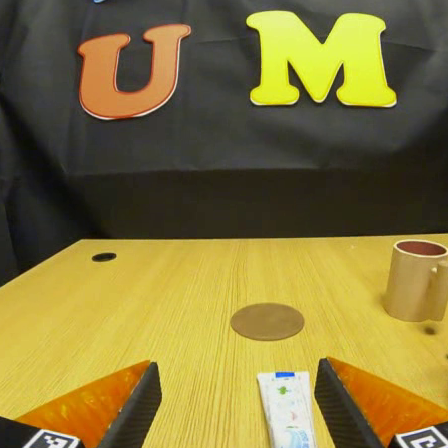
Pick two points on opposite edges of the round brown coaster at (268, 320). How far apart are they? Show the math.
Physical span ≈ 8.9 cm
Edge pixels: (230, 321), (304, 321)
Span in the image = 304 - 230 = 74 px
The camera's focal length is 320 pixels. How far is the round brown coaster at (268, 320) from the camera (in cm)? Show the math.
Depth = focal length * physical span / span in the image = 320 * 8.9 / 74 = 38.5 cm
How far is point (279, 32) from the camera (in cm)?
61.4
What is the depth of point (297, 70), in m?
0.638
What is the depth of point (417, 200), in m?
0.690
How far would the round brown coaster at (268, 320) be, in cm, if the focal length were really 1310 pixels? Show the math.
Depth = focal length * physical span / span in the image = 1310 * 8.9 / 74 = 157.6 cm
